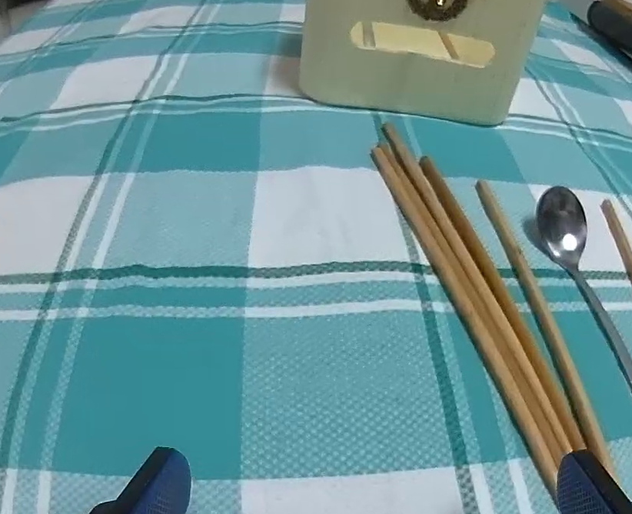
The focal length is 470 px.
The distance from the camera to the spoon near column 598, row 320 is 8.0 in.
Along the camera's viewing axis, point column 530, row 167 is 11.6 in out.
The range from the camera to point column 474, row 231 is 9.2 in.
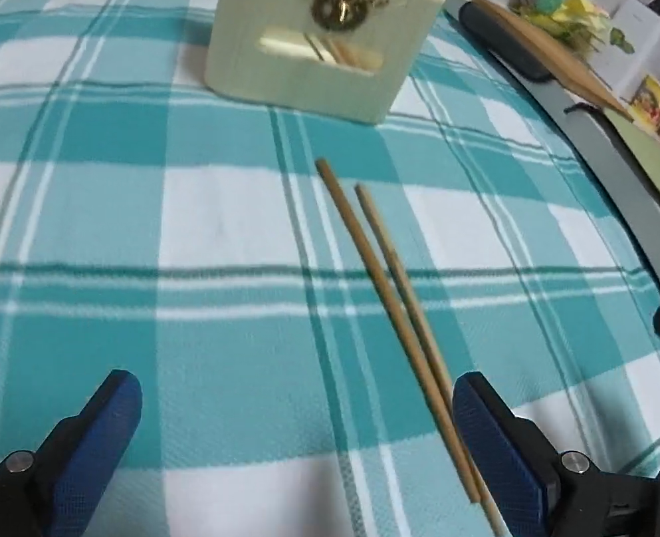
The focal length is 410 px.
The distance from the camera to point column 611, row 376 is 10.3 in.
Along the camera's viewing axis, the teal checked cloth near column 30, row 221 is 7.0 in out.
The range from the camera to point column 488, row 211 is 12.6 in.
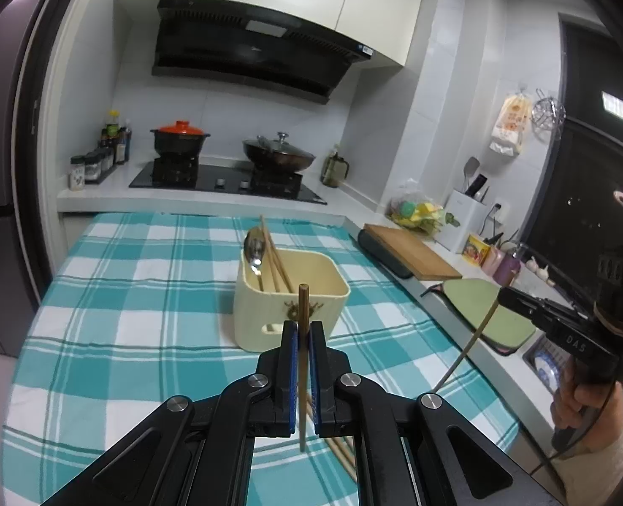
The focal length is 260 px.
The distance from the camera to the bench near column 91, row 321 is 11.9 in.
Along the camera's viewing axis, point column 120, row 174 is 30.5 in out.
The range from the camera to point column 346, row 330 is 19.4 in.
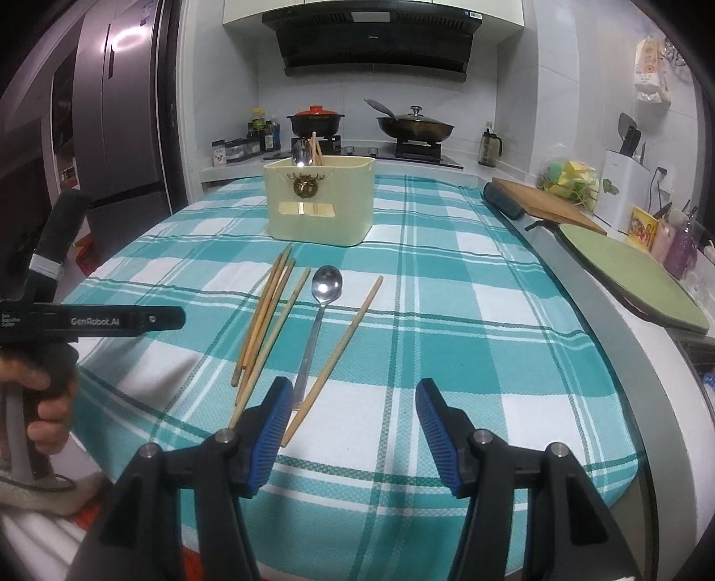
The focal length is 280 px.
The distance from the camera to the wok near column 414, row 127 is 33.1 in.
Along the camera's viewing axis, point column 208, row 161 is 35.0 in out.
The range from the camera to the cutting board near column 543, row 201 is 18.9 in.
